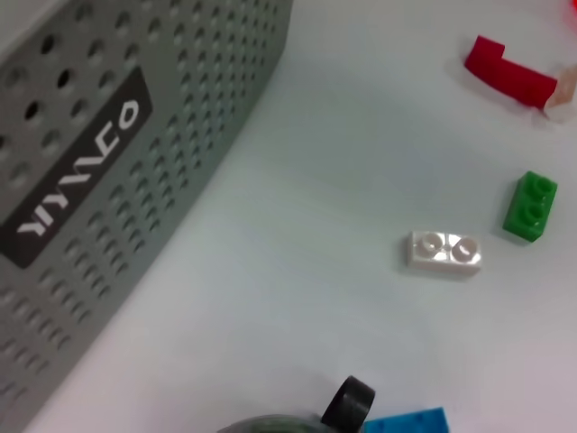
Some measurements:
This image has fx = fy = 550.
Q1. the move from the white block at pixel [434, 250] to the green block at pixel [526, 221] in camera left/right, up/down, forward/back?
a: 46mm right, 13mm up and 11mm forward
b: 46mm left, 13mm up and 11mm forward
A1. a

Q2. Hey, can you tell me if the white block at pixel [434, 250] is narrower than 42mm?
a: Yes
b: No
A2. a

